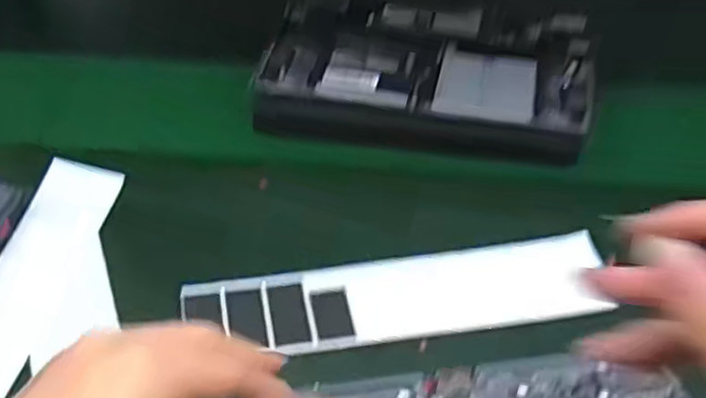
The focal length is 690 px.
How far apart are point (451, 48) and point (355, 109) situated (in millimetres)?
108

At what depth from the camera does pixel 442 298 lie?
1.452 feet

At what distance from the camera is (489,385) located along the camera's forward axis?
1.227 ft

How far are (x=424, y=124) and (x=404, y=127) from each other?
0.58 inches

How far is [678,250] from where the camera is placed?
9.65 inches

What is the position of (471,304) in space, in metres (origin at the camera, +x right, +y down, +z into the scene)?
(0.072, 0.066, 0.437)

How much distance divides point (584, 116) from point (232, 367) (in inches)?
14.88

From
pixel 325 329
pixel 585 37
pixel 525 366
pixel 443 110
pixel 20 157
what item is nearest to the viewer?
pixel 525 366

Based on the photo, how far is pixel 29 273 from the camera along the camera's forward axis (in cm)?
47.3

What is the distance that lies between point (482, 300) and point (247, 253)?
159 mm

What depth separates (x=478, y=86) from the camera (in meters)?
0.56

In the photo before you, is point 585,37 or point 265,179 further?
point 585,37

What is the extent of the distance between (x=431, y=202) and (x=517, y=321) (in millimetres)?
112

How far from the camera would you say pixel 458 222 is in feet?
1.61

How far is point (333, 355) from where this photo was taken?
1.344ft

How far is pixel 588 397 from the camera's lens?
1.223 feet

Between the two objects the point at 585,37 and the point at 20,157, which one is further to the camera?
the point at 585,37

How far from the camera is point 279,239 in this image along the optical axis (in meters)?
0.48

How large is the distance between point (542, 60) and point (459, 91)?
8.0cm

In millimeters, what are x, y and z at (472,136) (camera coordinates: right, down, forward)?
(86, -44, 535)

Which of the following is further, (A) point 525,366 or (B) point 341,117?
(B) point 341,117

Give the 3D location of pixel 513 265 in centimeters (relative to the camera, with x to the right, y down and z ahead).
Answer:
(10.0, 4.4, 45.5)

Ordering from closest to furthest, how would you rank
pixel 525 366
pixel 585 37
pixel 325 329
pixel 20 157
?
pixel 525 366
pixel 325 329
pixel 20 157
pixel 585 37
